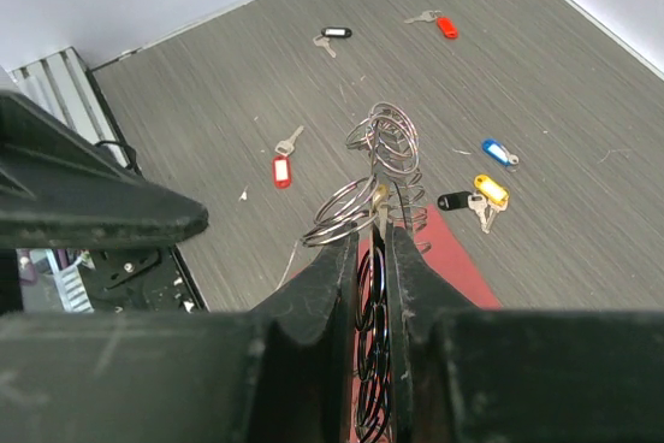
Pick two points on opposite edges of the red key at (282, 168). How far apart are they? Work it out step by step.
Physical size ≈ 4.6 cm
Endpoints: (282, 155), (282, 188)
Apparent size = 188 − 155 = 33 px
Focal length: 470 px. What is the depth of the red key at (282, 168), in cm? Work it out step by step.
Distance = focal length × physical size ÷ apparent size = 470 × 4.6 ÷ 33 = 65.5 cm
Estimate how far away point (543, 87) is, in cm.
69.1
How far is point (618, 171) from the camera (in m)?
0.622
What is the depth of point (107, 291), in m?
0.546
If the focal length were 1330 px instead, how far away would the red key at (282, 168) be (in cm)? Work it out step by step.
Distance = focal length × physical size ÷ apparent size = 1330 × 4.6 ÷ 33 = 185.4 cm
